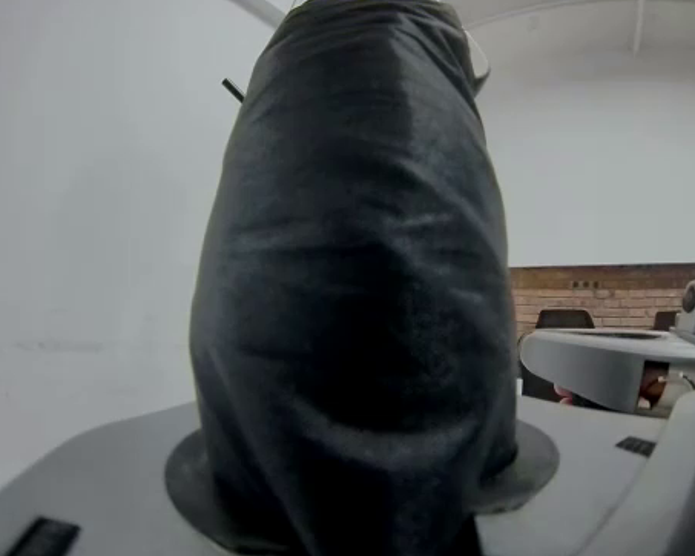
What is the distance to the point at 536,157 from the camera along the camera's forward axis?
1.21m

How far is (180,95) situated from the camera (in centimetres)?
44.3

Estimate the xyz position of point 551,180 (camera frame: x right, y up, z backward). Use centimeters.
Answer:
(137.2, 64.4, -114.7)

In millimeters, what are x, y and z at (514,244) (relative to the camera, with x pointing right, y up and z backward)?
(1108, 208, -1306)

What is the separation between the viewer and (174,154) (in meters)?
0.46

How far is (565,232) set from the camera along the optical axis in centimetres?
110.2

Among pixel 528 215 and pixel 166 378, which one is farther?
pixel 528 215

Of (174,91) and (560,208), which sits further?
(560,208)

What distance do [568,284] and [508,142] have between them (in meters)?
1.12

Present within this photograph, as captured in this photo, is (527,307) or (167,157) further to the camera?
(527,307)

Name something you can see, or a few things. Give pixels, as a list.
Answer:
- umbrella (356,271)

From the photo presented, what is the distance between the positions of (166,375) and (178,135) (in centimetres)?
58.8

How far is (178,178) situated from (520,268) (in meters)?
1.76

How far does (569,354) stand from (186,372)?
67.4cm

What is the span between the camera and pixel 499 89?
135.3 centimetres

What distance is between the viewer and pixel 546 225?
1.18 meters

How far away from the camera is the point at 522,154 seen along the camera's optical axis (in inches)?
49.94

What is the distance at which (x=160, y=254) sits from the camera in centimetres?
46.3
